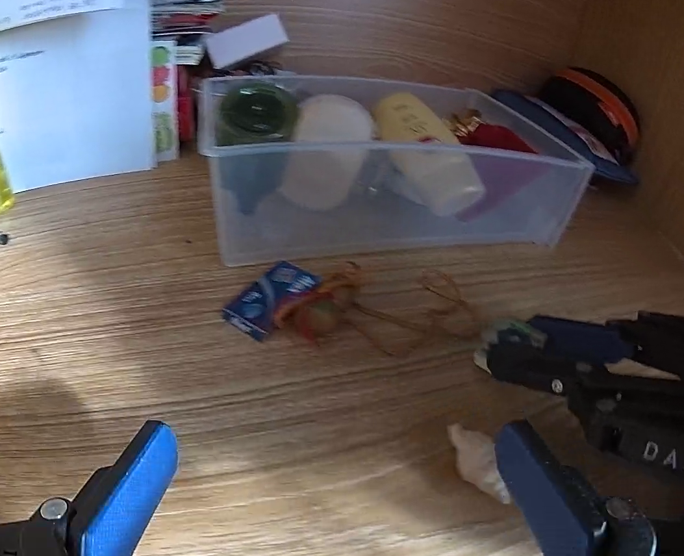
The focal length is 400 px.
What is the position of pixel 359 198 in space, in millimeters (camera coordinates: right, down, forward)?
(9, -43, 213)

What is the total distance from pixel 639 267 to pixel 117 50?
1.573 ft

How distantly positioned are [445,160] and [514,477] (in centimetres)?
16.9

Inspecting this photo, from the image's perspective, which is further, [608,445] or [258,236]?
[258,236]

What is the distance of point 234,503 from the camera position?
0.402ft

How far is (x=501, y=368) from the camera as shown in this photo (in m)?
0.162

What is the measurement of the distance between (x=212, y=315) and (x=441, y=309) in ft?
0.400

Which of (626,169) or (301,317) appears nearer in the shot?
(301,317)

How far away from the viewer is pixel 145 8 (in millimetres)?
219

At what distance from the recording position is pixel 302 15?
1.212ft

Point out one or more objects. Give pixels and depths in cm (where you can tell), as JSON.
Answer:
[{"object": "green jar", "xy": [255, 113], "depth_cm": 18.2}, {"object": "crumpled white scrap", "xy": [471, 453], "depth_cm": 14.3}, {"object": "clear plastic bin", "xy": [403, 217]}, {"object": "small blue packet", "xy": [265, 299], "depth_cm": 19.3}]

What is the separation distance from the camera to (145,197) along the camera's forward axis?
10.59 inches

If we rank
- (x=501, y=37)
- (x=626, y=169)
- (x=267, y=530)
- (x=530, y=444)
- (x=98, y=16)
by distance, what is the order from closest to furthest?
(x=530, y=444) → (x=267, y=530) → (x=98, y=16) → (x=626, y=169) → (x=501, y=37)

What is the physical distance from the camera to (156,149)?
0.306 metres

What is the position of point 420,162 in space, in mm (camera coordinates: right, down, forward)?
(42, -62, 205)

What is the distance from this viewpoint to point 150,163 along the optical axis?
0.302 meters

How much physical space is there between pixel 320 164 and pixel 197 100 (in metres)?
0.212

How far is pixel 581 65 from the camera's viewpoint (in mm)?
453
